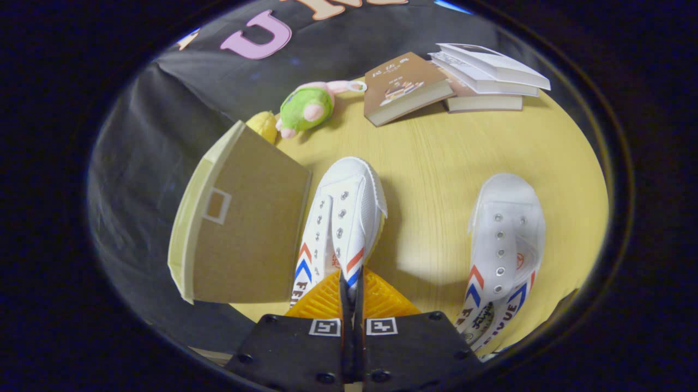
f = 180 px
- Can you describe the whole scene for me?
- A two-fingered gripper with yellow-orange tips reaches over a light wooden table, with one white lace-up style shoe at its tips and another to the right. A brown and pale yellow box stands on the left, while a soft green and pink toy and some books sit toward the back. Dark fabric hangs behind the table, with large colored letters on it.
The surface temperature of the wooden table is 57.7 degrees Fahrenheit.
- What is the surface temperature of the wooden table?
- The wooden table's surface temperature is 57.7 degrees Fahrenheit.
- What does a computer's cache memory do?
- Cache memory keeps frequently used data close to the processor so it can be reached faster.
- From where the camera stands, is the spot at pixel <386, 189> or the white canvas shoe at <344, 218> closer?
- Closer: the white canvas shoe at <344, 218>
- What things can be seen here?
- There are two white shoes, a brown and pale yellow box, a green and pink toy, a yellow object, some books, large letters, dark fabric and a gripper on or around a wooden table.
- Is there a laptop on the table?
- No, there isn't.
